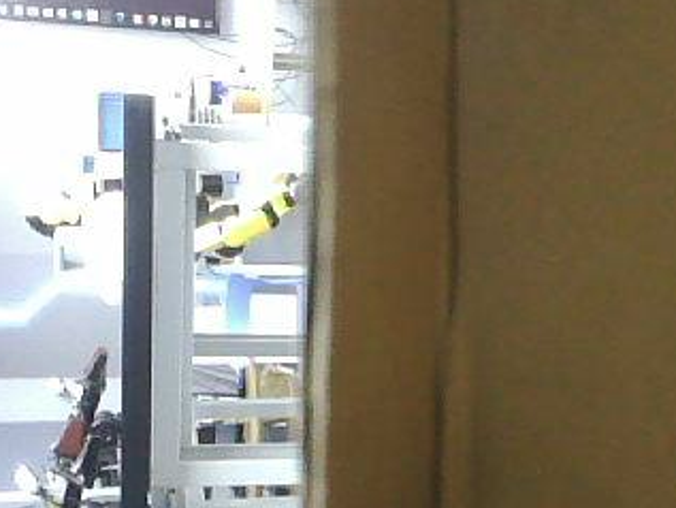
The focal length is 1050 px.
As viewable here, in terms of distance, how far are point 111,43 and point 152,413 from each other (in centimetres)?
392.1

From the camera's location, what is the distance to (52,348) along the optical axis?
5512 mm

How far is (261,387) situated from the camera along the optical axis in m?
3.50

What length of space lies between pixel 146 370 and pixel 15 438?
11.578 feet

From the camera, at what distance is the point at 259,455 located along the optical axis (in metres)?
1.80

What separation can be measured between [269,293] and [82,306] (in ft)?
4.31

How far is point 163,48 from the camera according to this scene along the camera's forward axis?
17.757ft

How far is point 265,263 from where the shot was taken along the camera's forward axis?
196.23 inches

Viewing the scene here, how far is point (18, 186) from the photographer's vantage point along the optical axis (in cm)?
540.8

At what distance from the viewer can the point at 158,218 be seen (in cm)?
173.9

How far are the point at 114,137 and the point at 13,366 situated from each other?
11.666 feet

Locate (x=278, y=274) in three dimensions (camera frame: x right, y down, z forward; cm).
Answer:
(-26.7, 9.2, 474.6)

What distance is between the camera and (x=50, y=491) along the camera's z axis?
80.31 inches

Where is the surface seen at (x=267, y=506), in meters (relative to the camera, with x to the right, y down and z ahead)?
(-0.127, 0.460, 1.903)

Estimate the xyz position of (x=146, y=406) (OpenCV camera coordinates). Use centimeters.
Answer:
(-32.1, 25.7, 177.9)

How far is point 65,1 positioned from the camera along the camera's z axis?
17.457 ft
